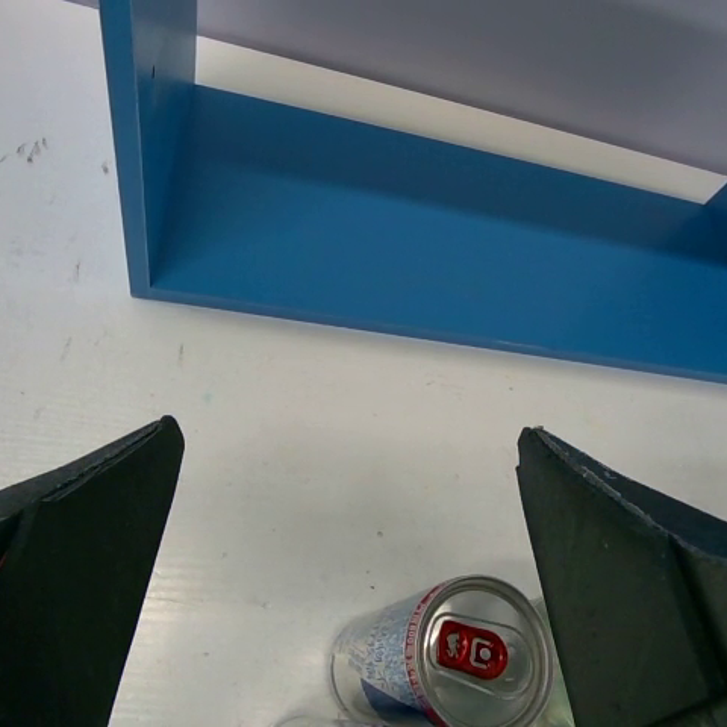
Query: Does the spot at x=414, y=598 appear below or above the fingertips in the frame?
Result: below
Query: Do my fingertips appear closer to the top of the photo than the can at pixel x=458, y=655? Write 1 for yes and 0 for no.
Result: 1
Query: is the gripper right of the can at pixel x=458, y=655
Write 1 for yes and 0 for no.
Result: 0
